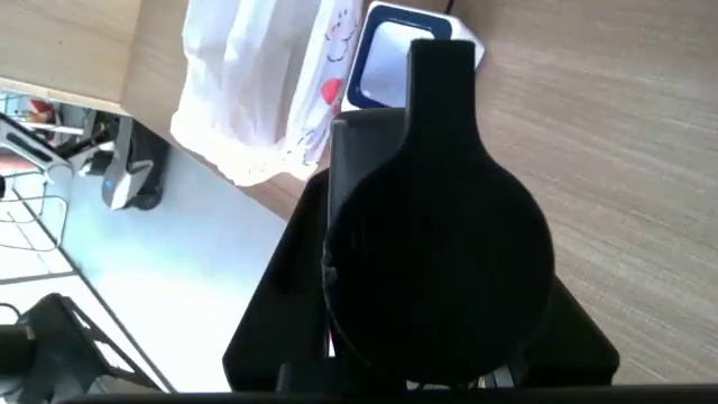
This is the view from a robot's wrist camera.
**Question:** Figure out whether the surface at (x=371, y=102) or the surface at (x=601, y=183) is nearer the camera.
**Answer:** surface at (x=601, y=183)

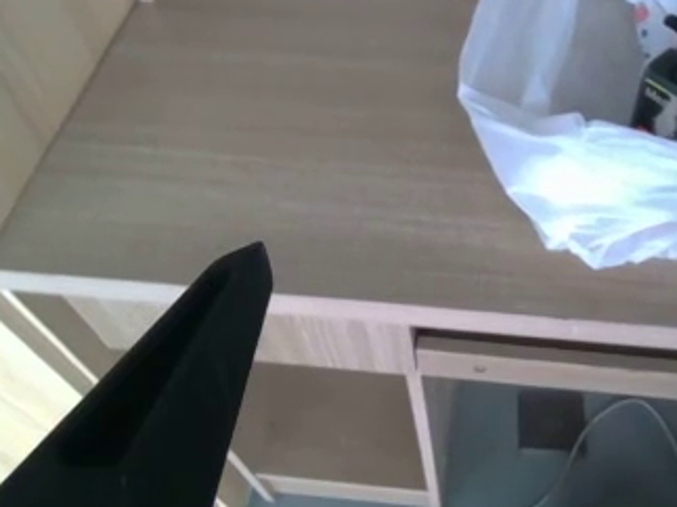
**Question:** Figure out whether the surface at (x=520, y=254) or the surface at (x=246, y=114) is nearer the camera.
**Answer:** surface at (x=520, y=254)

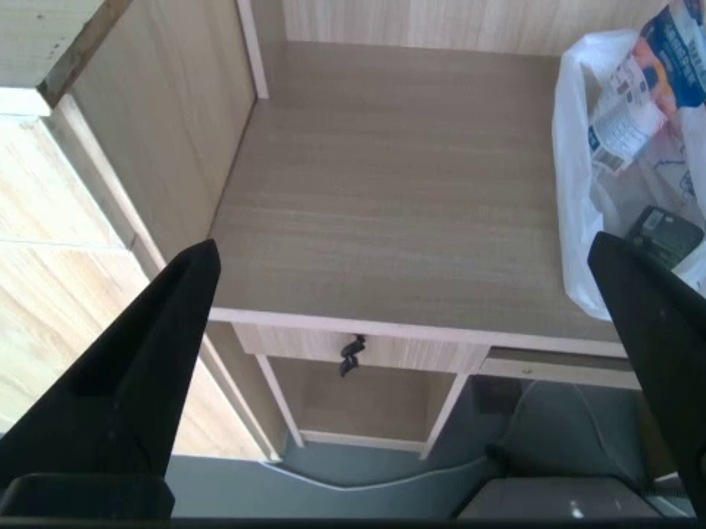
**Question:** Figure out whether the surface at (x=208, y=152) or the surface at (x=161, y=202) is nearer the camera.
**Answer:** surface at (x=161, y=202)

